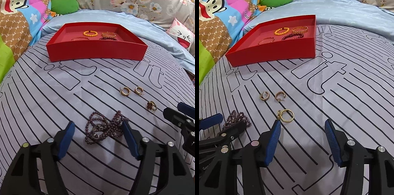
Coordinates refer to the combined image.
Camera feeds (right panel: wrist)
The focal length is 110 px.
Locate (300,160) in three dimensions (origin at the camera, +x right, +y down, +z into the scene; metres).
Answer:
(0.004, 0.078, 0.119)

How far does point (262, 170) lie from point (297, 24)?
451 mm

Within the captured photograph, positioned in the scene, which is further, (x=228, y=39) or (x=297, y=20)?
(x=228, y=39)

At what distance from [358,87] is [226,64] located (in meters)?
0.380

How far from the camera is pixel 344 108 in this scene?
146mm

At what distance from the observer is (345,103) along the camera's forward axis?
14.9 centimetres

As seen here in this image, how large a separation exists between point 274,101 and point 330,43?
0.690 ft

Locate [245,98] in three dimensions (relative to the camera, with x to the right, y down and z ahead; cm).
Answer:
(-10.0, 0.2, 19.4)

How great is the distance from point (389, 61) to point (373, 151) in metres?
0.243

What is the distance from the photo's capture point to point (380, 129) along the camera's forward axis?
0.375 ft

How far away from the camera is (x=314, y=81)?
184 mm

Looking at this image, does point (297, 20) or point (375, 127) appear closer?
point (375, 127)

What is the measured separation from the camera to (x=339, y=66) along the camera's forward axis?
0.195m

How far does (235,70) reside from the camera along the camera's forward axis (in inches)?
10.27

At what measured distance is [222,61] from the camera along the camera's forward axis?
0.321 meters

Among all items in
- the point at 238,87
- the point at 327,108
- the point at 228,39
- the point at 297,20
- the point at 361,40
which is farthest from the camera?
the point at 228,39

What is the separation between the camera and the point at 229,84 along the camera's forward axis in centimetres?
23.0
